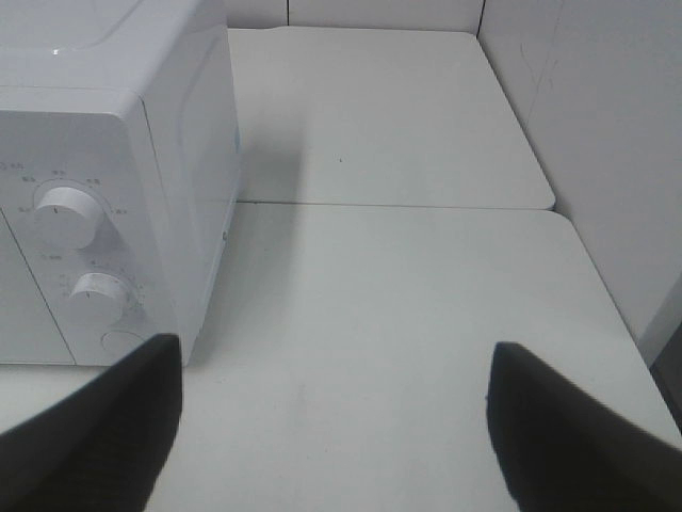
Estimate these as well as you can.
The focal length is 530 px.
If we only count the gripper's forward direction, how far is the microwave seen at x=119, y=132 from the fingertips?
19.8 centimeters
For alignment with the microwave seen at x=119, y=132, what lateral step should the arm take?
11.8 centimeters left
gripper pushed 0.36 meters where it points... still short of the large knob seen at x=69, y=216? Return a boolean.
false
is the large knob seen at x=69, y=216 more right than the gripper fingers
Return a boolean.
false
